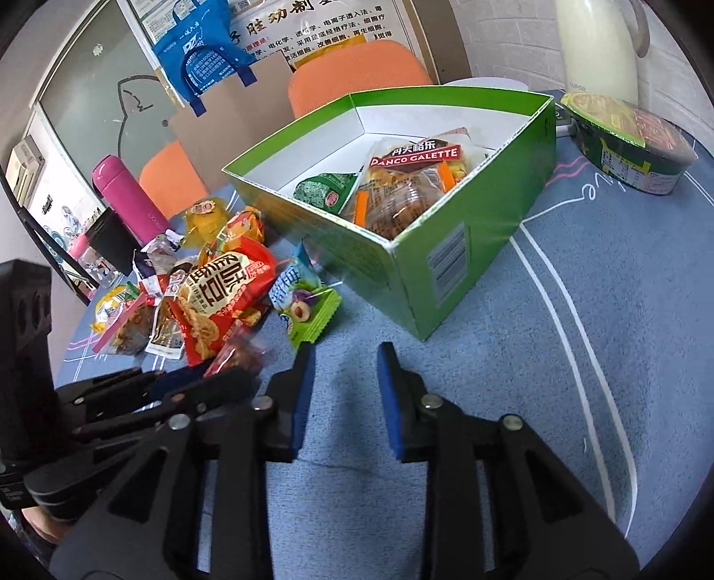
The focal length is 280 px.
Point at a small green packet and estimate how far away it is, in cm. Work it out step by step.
Location: (326, 188)
Edges: (306, 178), (349, 195)
Size in pixels = √((349 − 306)² + (195 − 178)²) = 46 px
Real size ≈ 3.8 cm
Distance = focal length × real size ÷ size in pixels = 280 × 3.8 ÷ 46 = 23.1 cm
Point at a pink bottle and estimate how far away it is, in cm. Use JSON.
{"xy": [125, 201], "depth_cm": 32.4}
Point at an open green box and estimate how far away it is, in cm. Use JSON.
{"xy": [446, 268], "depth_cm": 11.3}
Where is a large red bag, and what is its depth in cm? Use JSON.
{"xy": [223, 290], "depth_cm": 17.1}
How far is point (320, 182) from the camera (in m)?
0.214
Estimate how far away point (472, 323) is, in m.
0.129
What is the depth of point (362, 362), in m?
0.139
